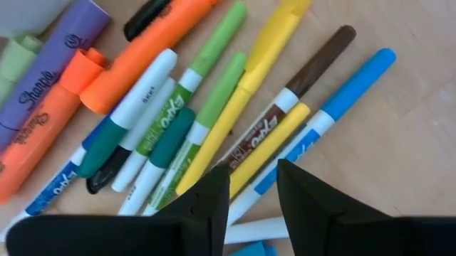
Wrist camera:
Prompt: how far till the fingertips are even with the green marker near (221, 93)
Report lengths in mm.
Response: 39 millimeters.

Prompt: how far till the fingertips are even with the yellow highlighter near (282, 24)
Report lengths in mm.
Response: 50 millimeters.

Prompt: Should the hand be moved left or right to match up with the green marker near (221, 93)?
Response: Left.

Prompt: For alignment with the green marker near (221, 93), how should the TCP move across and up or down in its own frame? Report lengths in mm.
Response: 15 millimeters left / 28 millimeters up.

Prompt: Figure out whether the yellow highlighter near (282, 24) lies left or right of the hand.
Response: Right.

